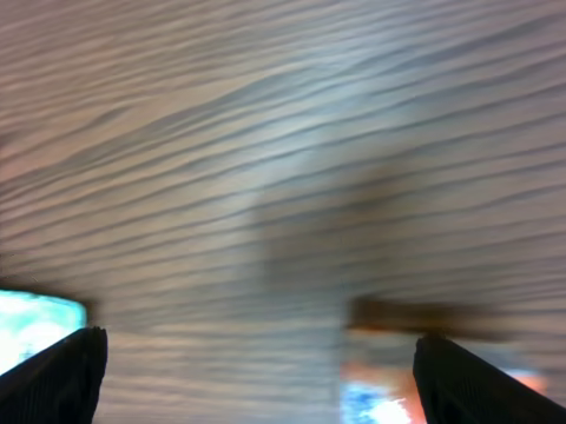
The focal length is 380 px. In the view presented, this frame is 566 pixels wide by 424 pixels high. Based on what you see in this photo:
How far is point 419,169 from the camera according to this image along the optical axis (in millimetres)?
174

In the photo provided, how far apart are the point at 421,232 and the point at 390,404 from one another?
8.9 centimetres

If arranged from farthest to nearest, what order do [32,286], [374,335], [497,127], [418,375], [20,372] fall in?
1. [32,286]
2. [374,335]
3. [497,127]
4. [418,375]
5. [20,372]

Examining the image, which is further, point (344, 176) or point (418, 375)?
point (344, 176)

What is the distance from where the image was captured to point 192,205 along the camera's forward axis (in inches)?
7.63

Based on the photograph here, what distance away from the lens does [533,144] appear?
0.17 m

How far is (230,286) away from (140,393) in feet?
0.29

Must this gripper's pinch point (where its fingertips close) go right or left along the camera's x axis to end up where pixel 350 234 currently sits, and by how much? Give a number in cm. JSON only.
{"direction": "right", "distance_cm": 3.8}

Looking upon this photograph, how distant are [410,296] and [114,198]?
0.520 feet

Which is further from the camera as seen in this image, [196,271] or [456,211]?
[196,271]

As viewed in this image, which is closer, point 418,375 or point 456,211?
point 418,375

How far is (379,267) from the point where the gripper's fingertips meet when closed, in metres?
0.10

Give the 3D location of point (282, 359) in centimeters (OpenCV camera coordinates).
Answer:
(-0.1, 7.7, 20.0)

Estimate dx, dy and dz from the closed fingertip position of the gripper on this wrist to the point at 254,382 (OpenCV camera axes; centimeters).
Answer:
(-1.0, 5.7, 11.0)

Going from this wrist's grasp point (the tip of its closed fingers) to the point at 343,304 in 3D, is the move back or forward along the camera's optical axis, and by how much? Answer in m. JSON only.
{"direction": "forward", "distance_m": 0.095}

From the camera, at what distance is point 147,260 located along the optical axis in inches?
8.00

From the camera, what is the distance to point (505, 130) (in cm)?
16.6

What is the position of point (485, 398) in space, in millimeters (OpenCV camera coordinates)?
(35, 33, 69)

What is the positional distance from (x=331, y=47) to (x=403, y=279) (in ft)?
0.36

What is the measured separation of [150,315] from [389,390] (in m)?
0.13

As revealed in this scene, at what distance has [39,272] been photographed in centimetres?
21.6

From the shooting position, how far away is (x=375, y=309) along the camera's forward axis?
187mm

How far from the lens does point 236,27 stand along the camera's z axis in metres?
0.18

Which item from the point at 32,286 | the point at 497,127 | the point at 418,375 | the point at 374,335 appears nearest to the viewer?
the point at 418,375

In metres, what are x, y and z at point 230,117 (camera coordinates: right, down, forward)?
(-0.026, -0.046, 0.184)

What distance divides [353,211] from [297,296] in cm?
5.1

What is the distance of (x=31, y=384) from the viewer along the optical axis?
0.210 ft
